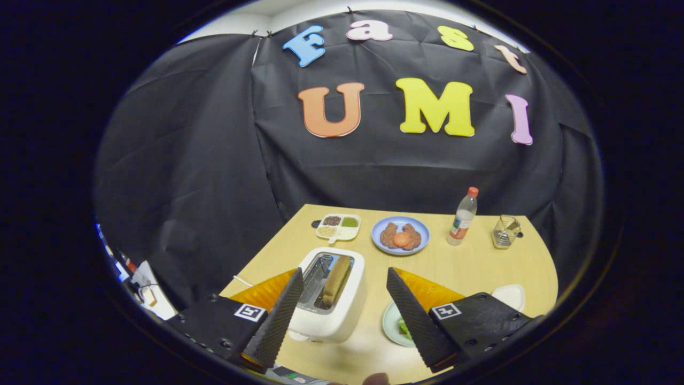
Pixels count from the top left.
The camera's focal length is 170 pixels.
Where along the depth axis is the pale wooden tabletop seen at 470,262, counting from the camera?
40 centimetres.
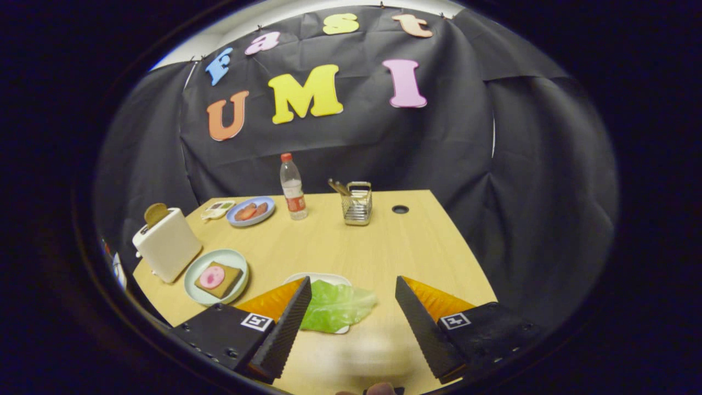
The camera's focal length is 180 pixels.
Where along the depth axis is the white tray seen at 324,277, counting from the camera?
31 centimetres.
